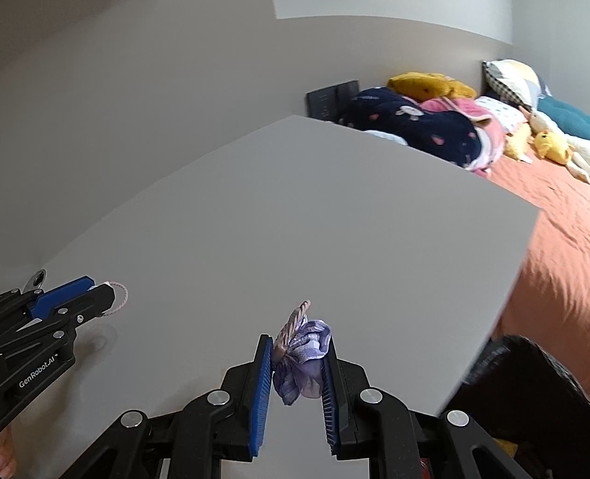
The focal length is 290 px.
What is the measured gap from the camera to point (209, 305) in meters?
0.239

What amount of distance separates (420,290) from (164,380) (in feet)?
0.725

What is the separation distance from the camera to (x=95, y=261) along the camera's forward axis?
1.046ft

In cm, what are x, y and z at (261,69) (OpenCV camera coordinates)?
(-6.2, -32.2, 46.8)

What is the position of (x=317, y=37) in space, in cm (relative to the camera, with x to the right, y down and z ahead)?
(4.7, -43.7, 50.1)

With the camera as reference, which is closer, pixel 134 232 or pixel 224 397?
pixel 224 397

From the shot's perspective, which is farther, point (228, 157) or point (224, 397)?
point (228, 157)

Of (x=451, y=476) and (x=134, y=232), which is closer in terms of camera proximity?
(x=451, y=476)

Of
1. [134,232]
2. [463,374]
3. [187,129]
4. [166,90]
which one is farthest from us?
[187,129]

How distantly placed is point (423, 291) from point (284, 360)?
0.524 feet

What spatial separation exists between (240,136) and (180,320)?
393 millimetres

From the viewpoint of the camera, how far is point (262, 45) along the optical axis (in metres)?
0.442

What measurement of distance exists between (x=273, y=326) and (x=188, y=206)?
0.226 meters

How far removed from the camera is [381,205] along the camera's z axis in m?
0.306

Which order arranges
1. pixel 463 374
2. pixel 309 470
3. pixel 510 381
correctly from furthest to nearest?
1. pixel 510 381
2. pixel 463 374
3. pixel 309 470

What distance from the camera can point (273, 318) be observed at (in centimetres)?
22.0

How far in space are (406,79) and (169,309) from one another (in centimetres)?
76.3

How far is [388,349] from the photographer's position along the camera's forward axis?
18.6cm

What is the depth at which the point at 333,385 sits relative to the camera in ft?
0.256

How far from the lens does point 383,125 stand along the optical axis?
20.29 inches

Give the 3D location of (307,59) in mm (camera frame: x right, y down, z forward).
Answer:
(24, -382, 517)

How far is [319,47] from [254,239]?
48.6 centimetres

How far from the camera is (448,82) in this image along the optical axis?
0.594 m
